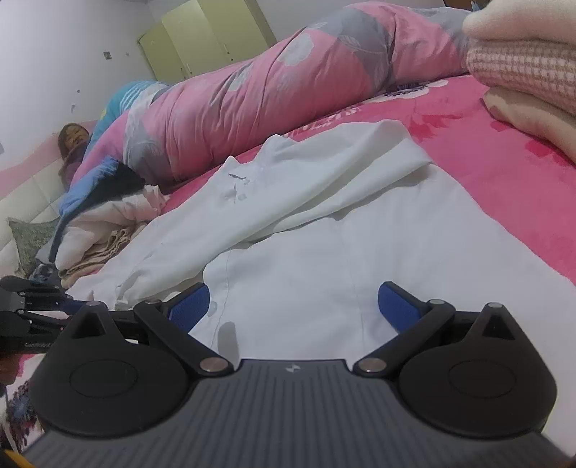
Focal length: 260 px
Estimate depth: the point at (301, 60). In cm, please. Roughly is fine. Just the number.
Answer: 52
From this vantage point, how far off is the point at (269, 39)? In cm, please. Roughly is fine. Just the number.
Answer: 182
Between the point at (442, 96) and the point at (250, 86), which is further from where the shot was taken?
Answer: point at (250, 86)
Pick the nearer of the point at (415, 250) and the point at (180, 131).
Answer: point at (415, 250)
